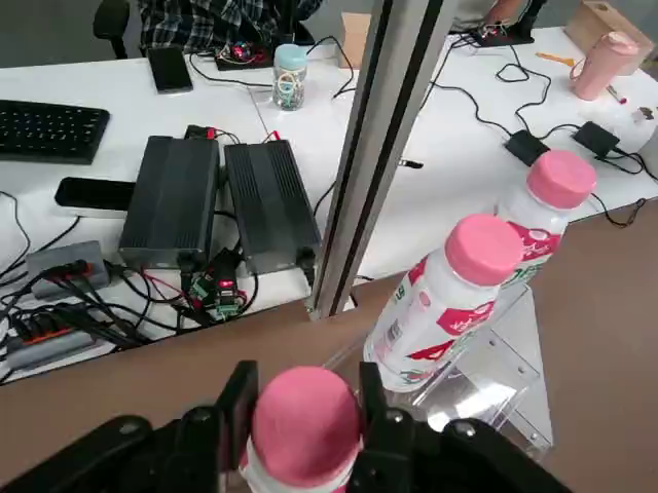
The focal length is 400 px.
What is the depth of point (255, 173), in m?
0.692
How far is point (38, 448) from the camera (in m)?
0.460
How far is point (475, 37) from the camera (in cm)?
119.0
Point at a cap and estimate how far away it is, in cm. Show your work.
Location: (483, 245)
Edges: (457, 223), (509, 275)
Size in pixels = sqrt((509 - 457)**2 + (275 - 223)**2) = 74 px
Physical size ~ 4.0 cm
Distance from the camera = focal length * physical size / size in pixels = 400 * 4.0 / 74 = 21.6 cm
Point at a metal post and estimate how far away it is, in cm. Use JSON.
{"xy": [407, 33], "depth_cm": 25.5}
